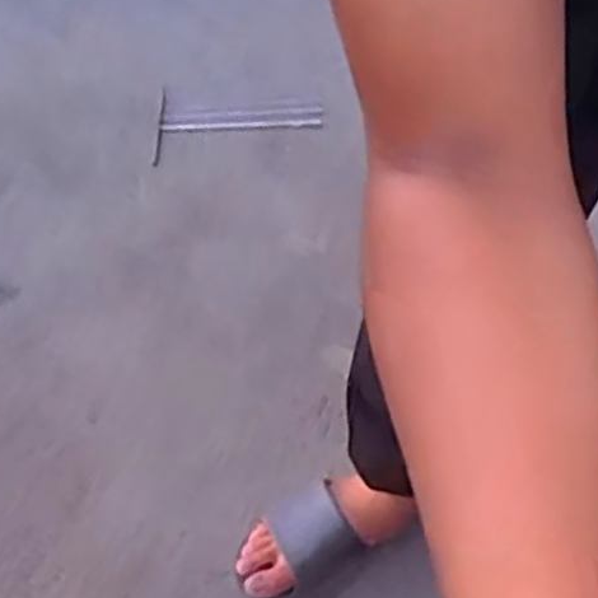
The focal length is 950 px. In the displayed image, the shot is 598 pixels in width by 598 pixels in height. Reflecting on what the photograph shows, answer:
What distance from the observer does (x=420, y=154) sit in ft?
1.20

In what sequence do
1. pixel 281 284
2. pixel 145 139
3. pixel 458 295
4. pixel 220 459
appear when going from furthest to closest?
pixel 145 139, pixel 281 284, pixel 220 459, pixel 458 295

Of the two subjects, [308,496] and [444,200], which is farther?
[308,496]

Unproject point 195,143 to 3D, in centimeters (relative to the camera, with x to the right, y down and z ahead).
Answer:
(-16.7, -25.1, 153.0)

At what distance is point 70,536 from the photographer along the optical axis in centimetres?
113.9

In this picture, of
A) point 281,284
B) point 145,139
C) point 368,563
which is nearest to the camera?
point 368,563

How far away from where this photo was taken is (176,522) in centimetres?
113.2

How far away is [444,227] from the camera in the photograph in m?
0.36

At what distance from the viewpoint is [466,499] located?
0.32 metres

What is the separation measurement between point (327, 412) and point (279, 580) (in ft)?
0.84

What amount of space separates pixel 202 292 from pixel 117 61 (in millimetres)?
523

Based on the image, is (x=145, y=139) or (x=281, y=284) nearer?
(x=281, y=284)

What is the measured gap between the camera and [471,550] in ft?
1.02

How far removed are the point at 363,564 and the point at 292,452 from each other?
191 mm

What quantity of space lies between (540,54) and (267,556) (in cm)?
80.4

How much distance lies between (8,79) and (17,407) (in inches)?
25.87

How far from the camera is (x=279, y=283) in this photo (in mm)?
1344

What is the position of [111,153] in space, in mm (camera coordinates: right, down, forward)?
(-301, -234, 1532)

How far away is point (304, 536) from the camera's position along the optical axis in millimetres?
1050

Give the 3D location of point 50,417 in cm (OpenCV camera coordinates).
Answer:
(-31.7, 15.2, 122.9)

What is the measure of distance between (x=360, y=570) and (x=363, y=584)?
1.5 centimetres

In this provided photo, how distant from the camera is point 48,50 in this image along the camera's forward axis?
1.65 m

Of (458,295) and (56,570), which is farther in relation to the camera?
(56,570)
